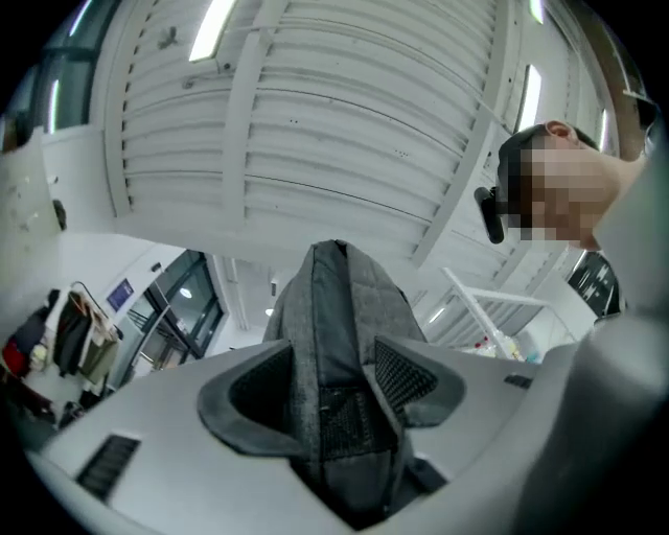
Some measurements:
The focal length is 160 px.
1. Depth of the spot at pixel column 404, row 168 from the viewer? In feet, please. Round it.
Approx. 4ft
2. What depth would a depth sensor at the camera report for the spot at pixel column 255, row 185? In feet, please. Round it.
Approx. 4ft
3. Which of the spot at pixel column 209, row 318 or the spot at pixel column 456, row 185 is the shorter distance from the camera?
The spot at pixel column 456, row 185
4. Determine whether the spot at pixel column 254, row 180 is located at a distance greater than 7ft from the camera. Write 1 for yes and 0 for no.
0
